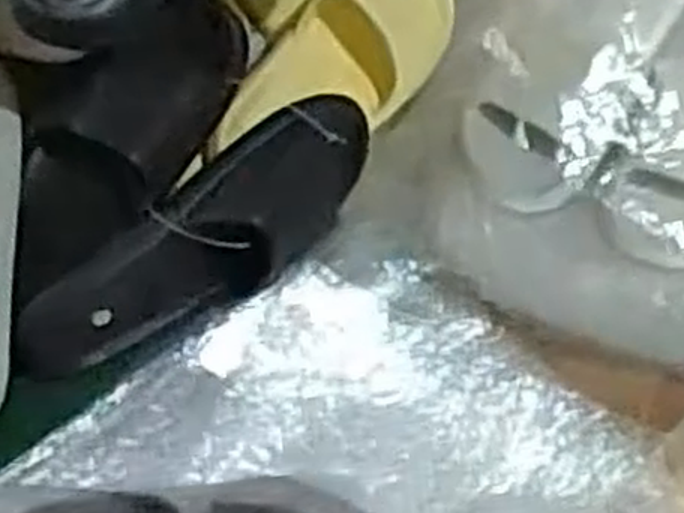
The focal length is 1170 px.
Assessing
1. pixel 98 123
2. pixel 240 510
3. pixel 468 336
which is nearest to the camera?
pixel 240 510

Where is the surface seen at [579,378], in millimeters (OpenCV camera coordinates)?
(161, 83, 797)

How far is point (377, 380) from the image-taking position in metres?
0.775

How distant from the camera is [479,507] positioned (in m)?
0.737

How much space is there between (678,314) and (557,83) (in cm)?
18.1

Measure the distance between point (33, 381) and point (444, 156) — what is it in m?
0.331

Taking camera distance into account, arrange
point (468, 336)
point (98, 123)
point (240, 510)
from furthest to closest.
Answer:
point (468, 336) → point (98, 123) → point (240, 510)

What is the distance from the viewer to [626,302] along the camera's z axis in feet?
2.657

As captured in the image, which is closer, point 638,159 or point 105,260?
point 105,260

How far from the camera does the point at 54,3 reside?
0.659 m

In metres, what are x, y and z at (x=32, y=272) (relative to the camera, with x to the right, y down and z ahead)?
(-0.194, 0.010, 0.724)

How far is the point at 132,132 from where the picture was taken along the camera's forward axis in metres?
0.722

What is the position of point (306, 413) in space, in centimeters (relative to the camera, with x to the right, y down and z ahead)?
(-2.3, 10.1, 75.2)

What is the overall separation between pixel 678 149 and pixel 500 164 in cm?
12.2

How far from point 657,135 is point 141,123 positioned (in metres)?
0.357

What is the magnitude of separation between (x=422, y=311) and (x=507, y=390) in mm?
80

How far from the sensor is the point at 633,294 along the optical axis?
31.96 inches

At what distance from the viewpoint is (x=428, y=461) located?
0.751 metres

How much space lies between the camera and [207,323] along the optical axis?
0.776 metres

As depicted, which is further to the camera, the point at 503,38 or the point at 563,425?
the point at 503,38

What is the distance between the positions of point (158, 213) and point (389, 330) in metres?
0.180

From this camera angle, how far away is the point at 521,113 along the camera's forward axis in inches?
33.10

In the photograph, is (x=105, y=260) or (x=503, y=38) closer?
(x=105, y=260)
